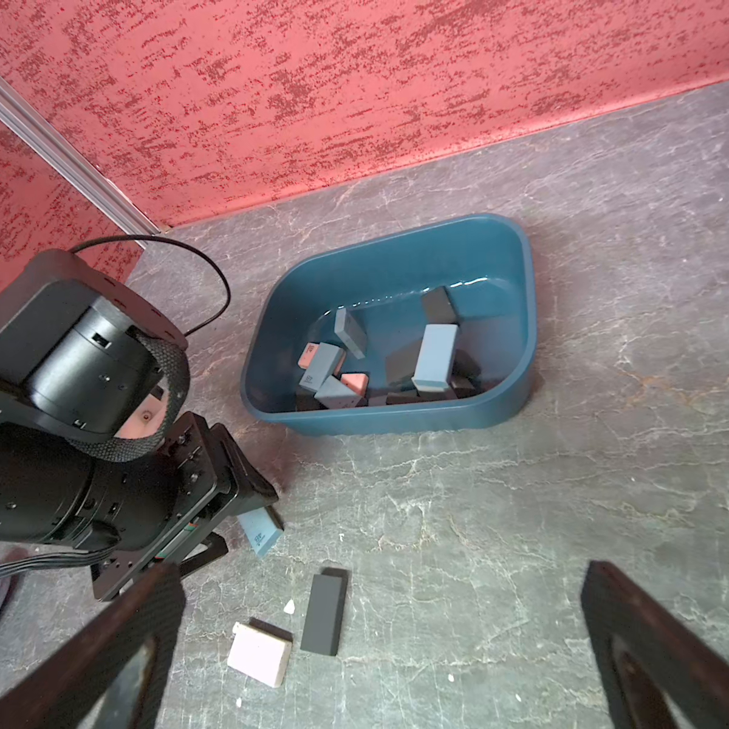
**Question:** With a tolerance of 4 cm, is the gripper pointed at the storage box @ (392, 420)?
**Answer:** No.

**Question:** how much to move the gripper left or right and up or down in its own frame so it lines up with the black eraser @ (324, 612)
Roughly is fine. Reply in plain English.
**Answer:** It's 4 cm left and 19 cm down.

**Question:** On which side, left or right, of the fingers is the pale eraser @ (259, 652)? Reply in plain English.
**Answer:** Left, judging by the image.

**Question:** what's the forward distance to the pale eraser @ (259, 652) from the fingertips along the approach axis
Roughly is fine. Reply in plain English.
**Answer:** Approximately 11 cm.

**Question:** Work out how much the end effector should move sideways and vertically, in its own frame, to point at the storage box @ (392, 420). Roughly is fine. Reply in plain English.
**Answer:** You'd move 1 cm right and 8 cm down.

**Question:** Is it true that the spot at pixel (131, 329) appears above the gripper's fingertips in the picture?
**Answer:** Yes.

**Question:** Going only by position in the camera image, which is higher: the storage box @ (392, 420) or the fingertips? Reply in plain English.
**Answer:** In the camera image, the storage box @ (392, 420) appears higher than the fingertips.

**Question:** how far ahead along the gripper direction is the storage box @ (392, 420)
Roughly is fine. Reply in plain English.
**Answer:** Still 18 cm.

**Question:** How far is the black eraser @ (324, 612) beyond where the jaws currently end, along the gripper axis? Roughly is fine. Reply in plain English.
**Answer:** About 12 cm, forward only.

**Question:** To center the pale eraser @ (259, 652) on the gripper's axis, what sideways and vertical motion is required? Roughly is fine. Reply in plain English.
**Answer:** Shift 9 cm left and 21 cm down.

